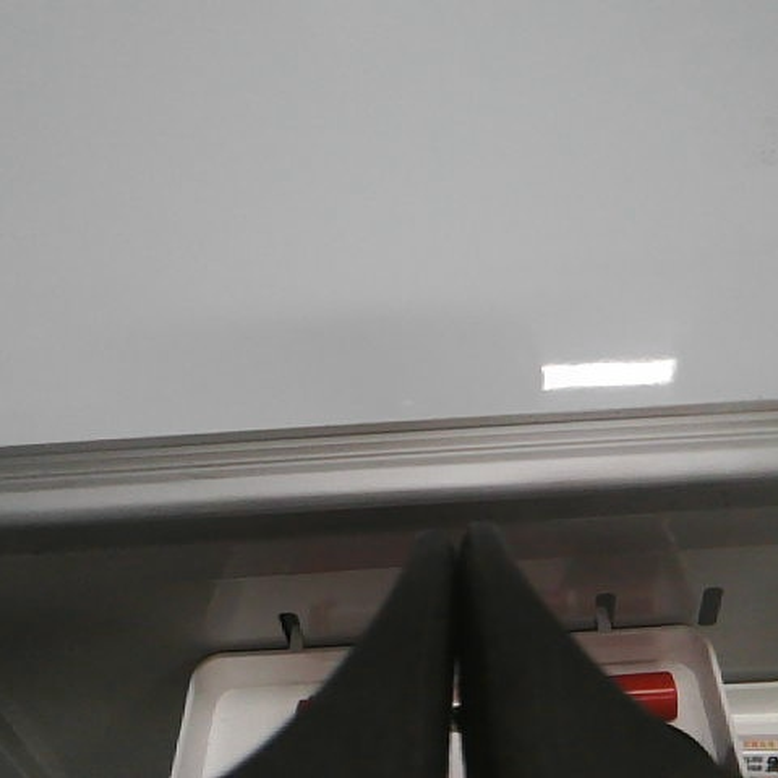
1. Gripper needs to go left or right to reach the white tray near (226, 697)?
left
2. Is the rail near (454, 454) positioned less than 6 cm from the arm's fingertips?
no
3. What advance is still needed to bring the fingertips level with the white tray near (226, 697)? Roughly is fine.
6 in
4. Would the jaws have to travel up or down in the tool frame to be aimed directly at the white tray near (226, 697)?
down
